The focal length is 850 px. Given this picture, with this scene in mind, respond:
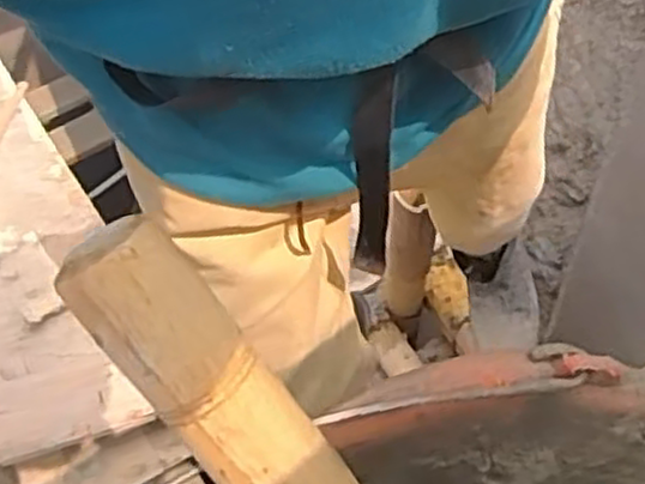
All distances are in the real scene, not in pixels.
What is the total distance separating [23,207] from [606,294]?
1.21 metres

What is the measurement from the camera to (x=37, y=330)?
59.87 inches

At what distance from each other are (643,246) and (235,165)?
52.03 inches

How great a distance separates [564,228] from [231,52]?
1730 mm

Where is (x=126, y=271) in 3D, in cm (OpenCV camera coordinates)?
(-5.2, 0.8, 22.9)

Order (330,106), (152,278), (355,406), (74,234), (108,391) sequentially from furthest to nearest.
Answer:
(74,234), (108,391), (330,106), (355,406), (152,278)

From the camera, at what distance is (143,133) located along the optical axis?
1.675ft

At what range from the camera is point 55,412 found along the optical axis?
1.41 m

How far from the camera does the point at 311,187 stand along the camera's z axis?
0.55 m

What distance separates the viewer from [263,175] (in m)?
0.53

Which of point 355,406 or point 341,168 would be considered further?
point 341,168

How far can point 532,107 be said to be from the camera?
2.053ft

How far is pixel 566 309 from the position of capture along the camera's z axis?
1.99 metres

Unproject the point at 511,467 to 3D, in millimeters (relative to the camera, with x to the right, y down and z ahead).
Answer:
(71, 85, 326)

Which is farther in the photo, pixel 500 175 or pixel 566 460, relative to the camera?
pixel 500 175

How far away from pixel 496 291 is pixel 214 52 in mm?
923

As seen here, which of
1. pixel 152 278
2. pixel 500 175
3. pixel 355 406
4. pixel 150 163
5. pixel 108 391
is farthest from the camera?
pixel 108 391

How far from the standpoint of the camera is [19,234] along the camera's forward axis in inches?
65.42

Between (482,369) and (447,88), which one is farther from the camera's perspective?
(447,88)

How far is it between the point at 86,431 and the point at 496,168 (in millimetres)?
956

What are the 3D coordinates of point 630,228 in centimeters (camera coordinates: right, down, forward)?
(61.1, -2.7, 167.7)

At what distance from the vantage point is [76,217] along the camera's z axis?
1.66 meters

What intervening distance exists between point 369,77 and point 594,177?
1.39 m
